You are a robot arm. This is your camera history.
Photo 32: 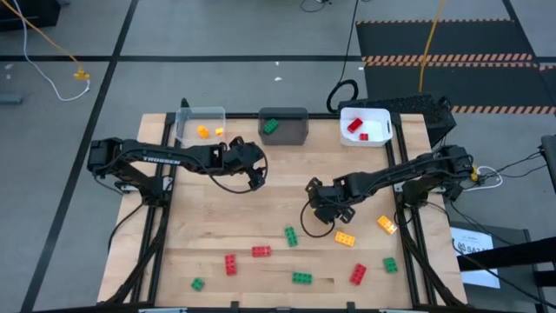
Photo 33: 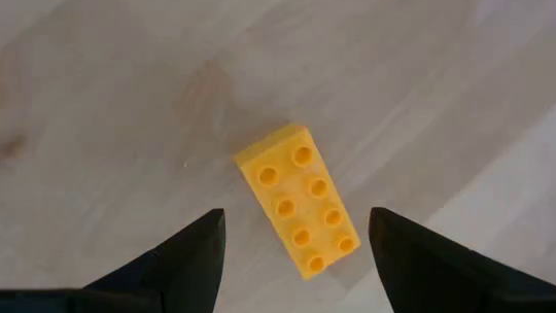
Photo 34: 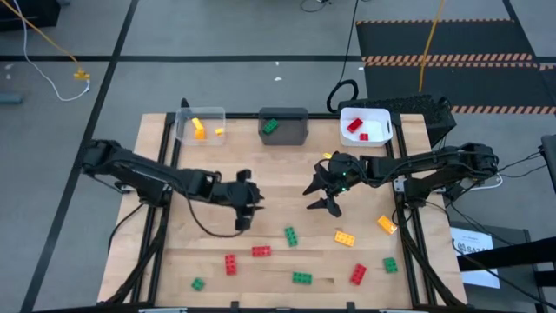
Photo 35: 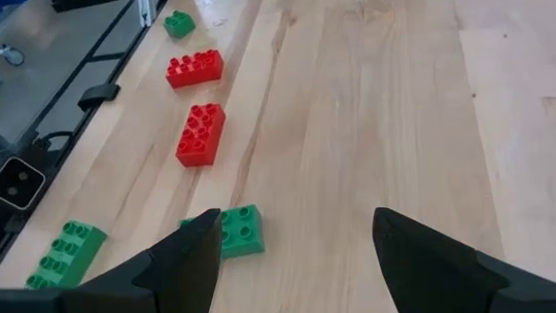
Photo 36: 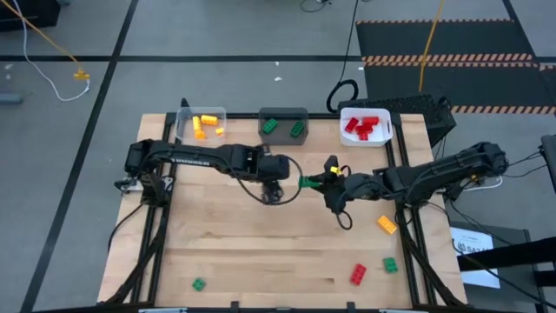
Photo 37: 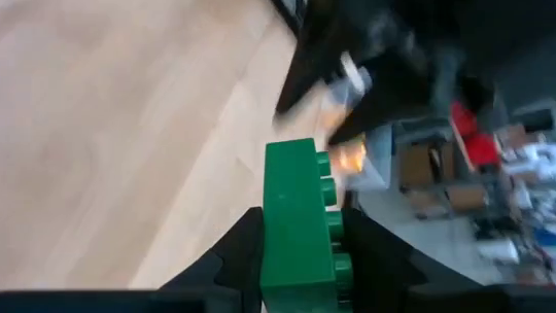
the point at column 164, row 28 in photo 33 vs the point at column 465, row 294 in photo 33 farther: point at column 164, row 28 in photo 33
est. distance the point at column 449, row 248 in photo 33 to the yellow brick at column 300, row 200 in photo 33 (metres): 0.068
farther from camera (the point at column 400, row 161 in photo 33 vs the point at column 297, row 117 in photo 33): point at column 400, row 161 in photo 33
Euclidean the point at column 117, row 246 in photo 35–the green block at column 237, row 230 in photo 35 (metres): 0.119
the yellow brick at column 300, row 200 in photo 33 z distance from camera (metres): 0.137
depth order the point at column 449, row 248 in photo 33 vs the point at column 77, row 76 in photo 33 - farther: point at column 77, row 76 in photo 33
